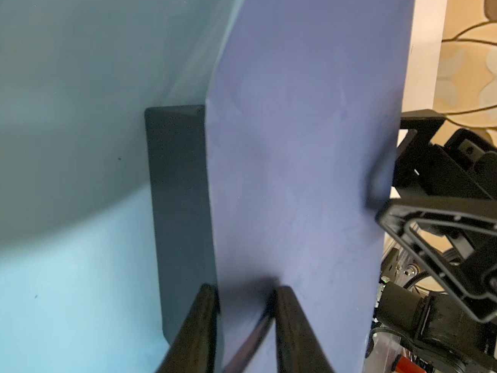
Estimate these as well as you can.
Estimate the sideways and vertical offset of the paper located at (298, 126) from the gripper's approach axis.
Right by 1.6 cm / up by 6.0 cm.
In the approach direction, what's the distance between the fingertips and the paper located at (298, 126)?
1.2 cm.
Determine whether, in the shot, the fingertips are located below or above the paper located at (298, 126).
Below.
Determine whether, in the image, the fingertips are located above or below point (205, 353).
Above.
